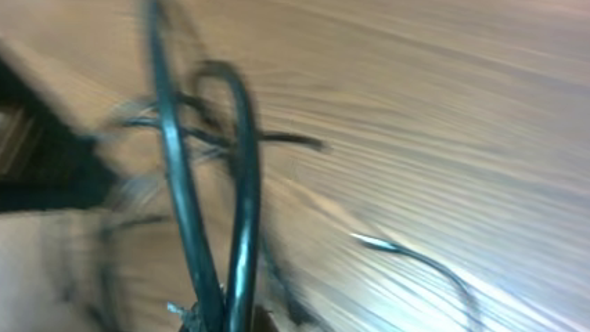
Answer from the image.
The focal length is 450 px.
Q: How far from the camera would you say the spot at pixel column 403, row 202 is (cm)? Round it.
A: Approx. 44 cm.
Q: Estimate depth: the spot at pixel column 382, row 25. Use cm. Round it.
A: Approx. 54 cm.
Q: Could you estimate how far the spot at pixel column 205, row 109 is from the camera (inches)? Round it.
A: Approx. 21 in.
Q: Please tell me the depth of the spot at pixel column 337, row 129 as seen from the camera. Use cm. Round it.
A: Approx. 49 cm.
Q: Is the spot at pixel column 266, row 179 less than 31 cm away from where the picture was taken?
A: No.
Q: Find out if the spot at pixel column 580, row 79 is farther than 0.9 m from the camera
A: No.
